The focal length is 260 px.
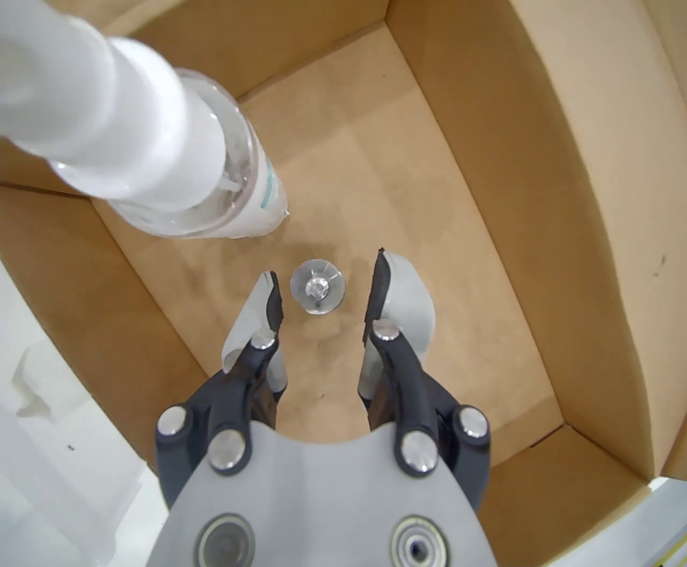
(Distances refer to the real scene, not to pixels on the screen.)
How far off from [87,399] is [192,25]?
0.148 m

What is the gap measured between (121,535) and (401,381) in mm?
275

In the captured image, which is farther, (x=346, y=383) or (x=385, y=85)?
(x=346, y=383)

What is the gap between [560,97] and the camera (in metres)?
0.087

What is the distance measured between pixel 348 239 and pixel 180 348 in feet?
0.398

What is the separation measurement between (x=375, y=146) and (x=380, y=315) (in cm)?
10.2

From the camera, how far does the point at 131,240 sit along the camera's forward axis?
0.488 feet

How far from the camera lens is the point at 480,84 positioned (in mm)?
111

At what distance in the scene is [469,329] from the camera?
169 mm

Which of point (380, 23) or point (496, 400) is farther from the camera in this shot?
point (496, 400)

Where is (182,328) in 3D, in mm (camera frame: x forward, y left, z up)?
(157, 94, -35)

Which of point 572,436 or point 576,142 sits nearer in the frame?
point 576,142

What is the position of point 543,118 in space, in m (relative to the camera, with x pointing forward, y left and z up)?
(0.096, -0.084, 0.061)

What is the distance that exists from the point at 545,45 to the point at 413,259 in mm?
111

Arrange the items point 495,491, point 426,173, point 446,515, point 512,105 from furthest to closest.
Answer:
point 495,491, point 426,173, point 512,105, point 446,515

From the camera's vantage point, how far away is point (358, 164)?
0.490 ft

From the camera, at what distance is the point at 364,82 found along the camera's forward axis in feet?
0.468

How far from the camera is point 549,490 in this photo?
0.155m

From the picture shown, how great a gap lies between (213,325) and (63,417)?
0.137m

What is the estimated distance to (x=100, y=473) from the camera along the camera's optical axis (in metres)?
0.172

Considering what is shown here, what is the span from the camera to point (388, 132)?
14.8 cm

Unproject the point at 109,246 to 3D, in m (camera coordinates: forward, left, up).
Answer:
(0.142, 0.129, 0.014)

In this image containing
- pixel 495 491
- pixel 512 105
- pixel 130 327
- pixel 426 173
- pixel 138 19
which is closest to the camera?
pixel 138 19
